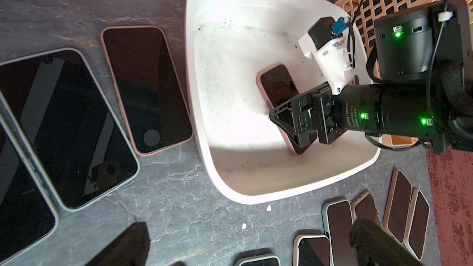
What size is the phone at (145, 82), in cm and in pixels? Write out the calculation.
True size ≈ 15.0 cm
Endpoints: (128, 26), (166, 148)
Size in the image = √((166 − 128)² + (148 − 26)²) = 128 px
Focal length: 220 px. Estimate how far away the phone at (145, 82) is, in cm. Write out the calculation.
Distance from the camera = focal length × true size ÷ size in the image = 220 × 15.0 ÷ 128 = 25.8 cm
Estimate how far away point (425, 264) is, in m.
0.539
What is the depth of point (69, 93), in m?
0.224
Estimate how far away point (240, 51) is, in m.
0.359
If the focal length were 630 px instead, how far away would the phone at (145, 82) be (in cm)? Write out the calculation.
Distance from the camera = focal length × true size ÷ size in the image = 630 × 15.0 ÷ 128 = 73.8 cm
